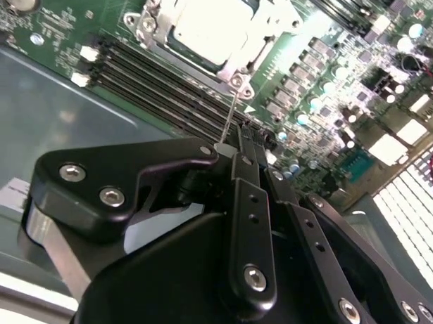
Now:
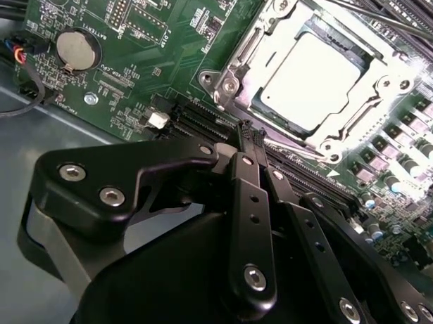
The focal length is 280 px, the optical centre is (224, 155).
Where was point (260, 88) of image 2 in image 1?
[172, 26]
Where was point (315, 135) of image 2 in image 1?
[225, 70]
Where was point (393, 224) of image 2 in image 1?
[310, 160]
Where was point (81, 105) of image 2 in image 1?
[29, 46]
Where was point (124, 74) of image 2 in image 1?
[62, 17]
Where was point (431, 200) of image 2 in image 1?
[339, 136]
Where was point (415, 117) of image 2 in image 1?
[307, 53]
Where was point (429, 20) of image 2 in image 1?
out of view
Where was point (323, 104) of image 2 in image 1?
[226, 40]
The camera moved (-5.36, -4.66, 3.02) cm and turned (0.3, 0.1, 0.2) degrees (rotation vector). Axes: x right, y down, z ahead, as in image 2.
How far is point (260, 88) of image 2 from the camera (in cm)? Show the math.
Same point in image 1: (172, 26)
Lens distortion: small
Corrected for the turn = (172, 26) rotated by (-0.3, -0.1, -0.2) degrees = (171, 28)
Disparity in x = 171 - 260 = -89 px
Pixels from centre = 171 - 224 = -53 px
Depth = (focal length * move right - pixels from centre * move ahead) / disparity = (280 * (-5.36) - (-53) * 3.02) / (-89) = (-1500.8 - (-160.06)) / (-89) = -1340.74 / (-89) = 15.1 cm
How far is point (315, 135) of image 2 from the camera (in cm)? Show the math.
Same point in image 1: (225, 70)
Lens distortion: small
Corrected for the turn = (225, 70) rotated by (-0.3, -0.1, -0.2) degrees = (224, 72)
Disparity in x = 224 - 315 = -91 px
Pixels from centre = 224 - 224 = 0 px
Depth = (focal length * move right - pixels from centre * move ahead) / disparity = (280 * (-5.36) - 0 * 3.02) / (-91) = (-1500.8 - 0) / (-91) = -1500.8 / (-91) = 16.5 cm
